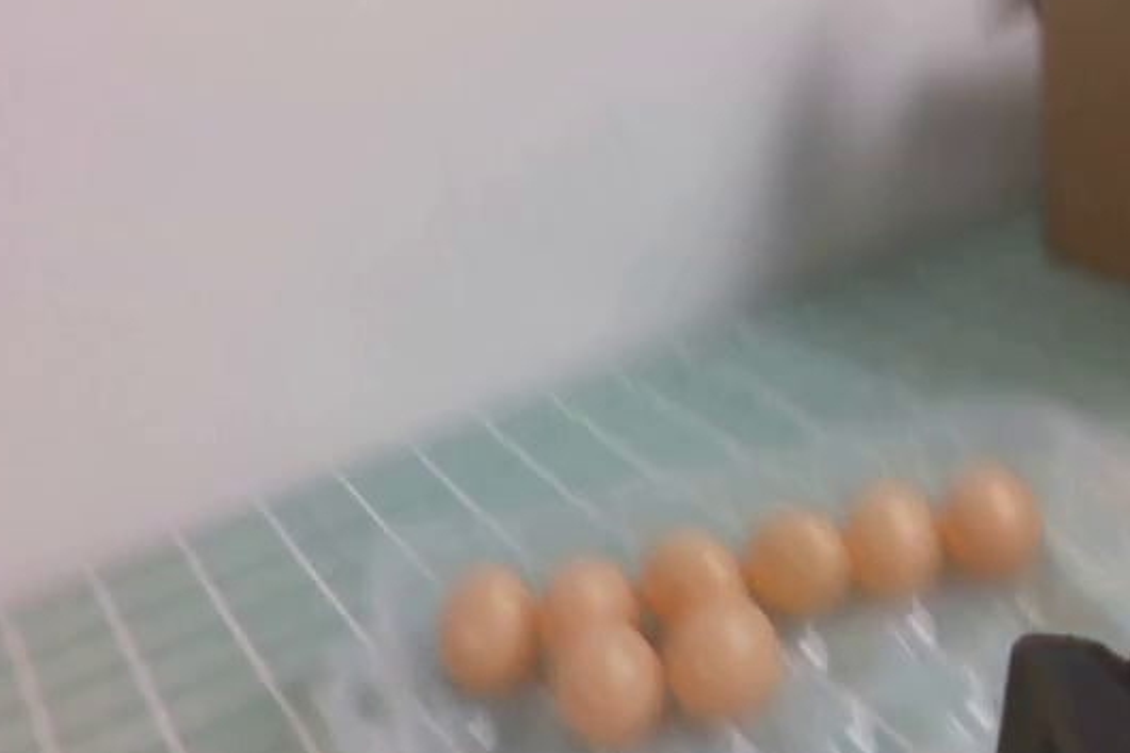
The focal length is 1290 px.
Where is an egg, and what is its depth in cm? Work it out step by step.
Location: (719, 655)
Opposite edges: (663, 672), (782, 647)
Span in pixels = √((782 − 663)² + (672 − 647)²) = 122 px
Physical span ≈ 4.9 cm
Distance from the camera = focal length × physical span / span in pixels = 1290 × 4.9 / 122 = 51.8 cm
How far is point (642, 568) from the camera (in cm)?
57.2
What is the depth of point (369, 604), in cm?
65.4
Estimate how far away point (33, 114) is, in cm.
62.5
